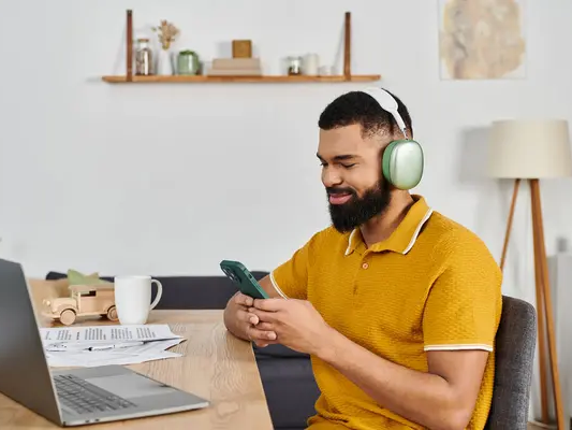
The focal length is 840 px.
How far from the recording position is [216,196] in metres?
3.78

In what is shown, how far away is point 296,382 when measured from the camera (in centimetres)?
309

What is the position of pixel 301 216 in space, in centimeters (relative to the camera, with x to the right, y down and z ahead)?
(7, 1, 382)

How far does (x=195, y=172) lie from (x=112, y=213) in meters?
0.42

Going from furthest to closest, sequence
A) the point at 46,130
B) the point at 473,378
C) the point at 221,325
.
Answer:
the point at 46,130
the point at 221,325
the point at 473,378

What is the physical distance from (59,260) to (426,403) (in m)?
2.65

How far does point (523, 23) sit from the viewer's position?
3833 mm

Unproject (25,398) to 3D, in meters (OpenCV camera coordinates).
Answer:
(-0.36, 0.25, 1.16)

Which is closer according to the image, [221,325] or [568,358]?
[221,325]

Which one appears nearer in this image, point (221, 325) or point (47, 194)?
point (221, 325)

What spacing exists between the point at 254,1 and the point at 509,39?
3.82ft

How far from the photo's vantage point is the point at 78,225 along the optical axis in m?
3.73

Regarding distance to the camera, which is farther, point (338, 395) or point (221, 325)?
point (221, 325)

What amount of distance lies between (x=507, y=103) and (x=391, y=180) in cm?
242

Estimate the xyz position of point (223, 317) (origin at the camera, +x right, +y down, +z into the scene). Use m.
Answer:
(-0.14, 0.24, 1.93)

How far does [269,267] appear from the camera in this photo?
3816 millimetres

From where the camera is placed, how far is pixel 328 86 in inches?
149

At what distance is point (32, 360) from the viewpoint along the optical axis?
1.07m

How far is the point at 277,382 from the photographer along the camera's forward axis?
308cm

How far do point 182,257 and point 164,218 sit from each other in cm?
19

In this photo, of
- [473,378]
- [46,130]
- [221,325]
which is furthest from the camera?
[46,130]

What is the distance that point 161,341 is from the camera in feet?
5.64

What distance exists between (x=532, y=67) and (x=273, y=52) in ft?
3.90
